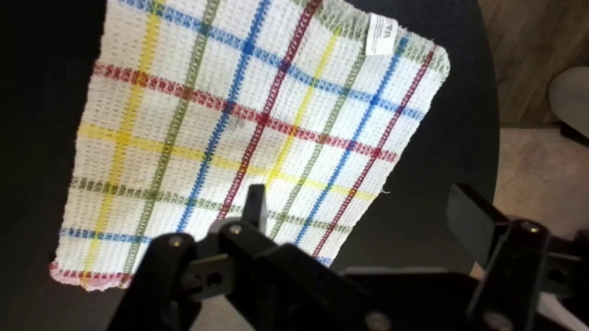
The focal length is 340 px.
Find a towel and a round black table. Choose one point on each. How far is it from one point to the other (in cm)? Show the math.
Towel: pixel (184, 138), depth ≈ 24.2 cm
Round black table: pixel (453, 129), depth ≈ 32.6 cm
Difference across the image ≈ 23.2 cm
Depth difference = 32.6 - 24.2 = 8.4 cm
Total distance = sqrt(difference across the image^2 + depth difference^2) = sqrt(23.2^2 + 8.4^2) = 24.7 cm
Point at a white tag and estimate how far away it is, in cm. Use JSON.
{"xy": [381, 35], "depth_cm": 25.2}
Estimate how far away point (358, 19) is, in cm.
24.3
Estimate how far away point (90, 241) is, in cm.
25.8
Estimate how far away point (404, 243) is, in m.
0.392
